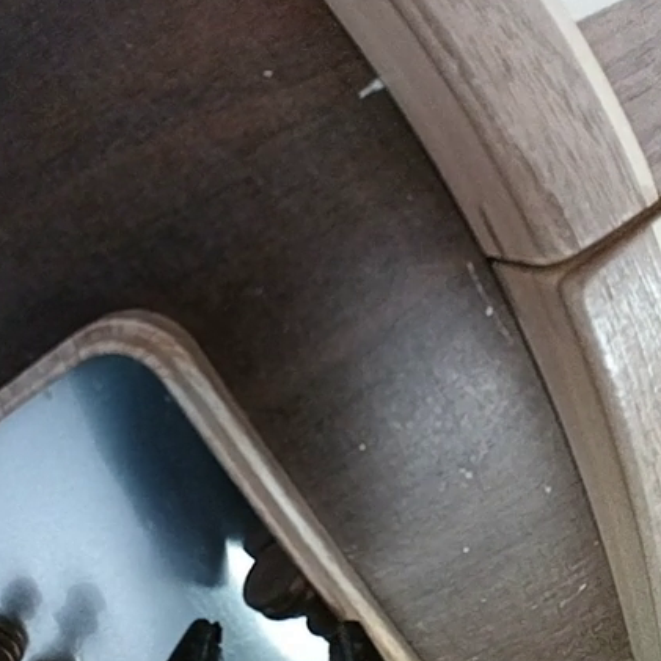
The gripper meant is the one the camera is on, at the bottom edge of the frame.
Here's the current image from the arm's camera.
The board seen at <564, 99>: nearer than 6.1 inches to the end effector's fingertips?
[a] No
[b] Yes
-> b
